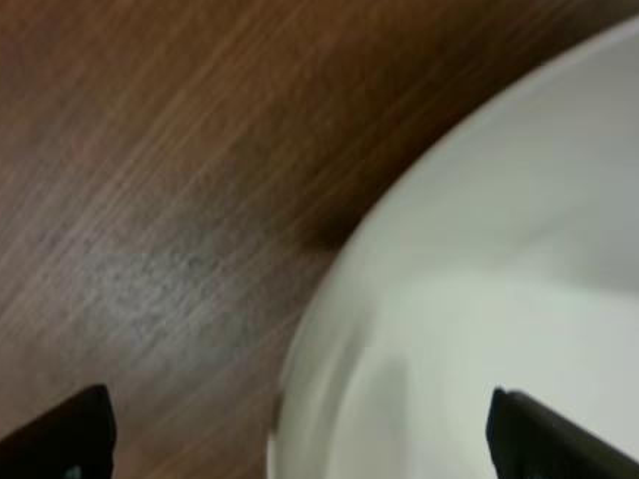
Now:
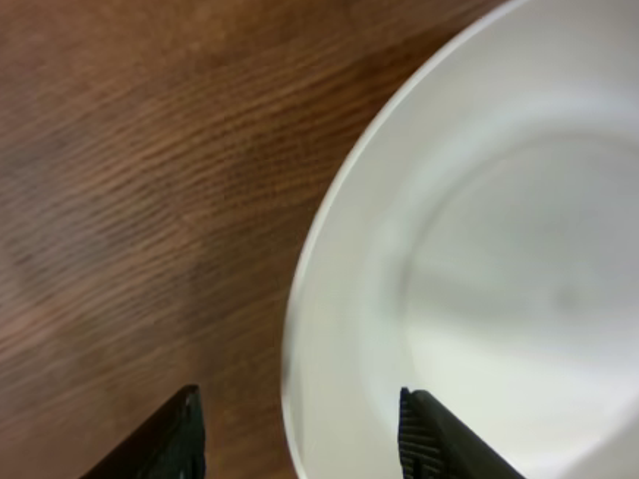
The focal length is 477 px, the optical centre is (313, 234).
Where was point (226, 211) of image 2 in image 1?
[15, 123]
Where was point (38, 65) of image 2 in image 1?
out of view
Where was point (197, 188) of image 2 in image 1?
out of view
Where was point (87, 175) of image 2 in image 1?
out of view
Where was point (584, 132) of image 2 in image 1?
out of view
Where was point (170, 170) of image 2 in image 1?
out of view
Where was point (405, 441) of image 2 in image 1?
on the gripper
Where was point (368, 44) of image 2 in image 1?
out of view
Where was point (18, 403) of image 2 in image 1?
out of view
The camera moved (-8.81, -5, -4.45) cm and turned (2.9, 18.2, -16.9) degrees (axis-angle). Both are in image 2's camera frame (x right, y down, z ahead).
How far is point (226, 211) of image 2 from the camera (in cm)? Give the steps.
Same point in image 1: (15, 123)
Lens distortion: small
With the camera's turn undone = (15, 123) rotated by (-2.9, -18.2, 16.9) degrees = (-185, -11)
Parallax in x = -185 − 226 = -411 px
Pixels from centre = -185 − 313 = -498 px
Depth = (focal length × move right − pixels from centre × move ahead) ÷ parallax = (477 × (-8.81) − (-498) × (-4.45)) ÷ (-411) = (-4202.37 − 2216.1) ÷ (-411) = -6418.47 ÷ (-411) = 15.6 cm
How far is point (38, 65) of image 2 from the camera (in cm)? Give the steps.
Same point in image 1: out of view, so can't triangulate
Estimated depth ≈ 14.1 cm
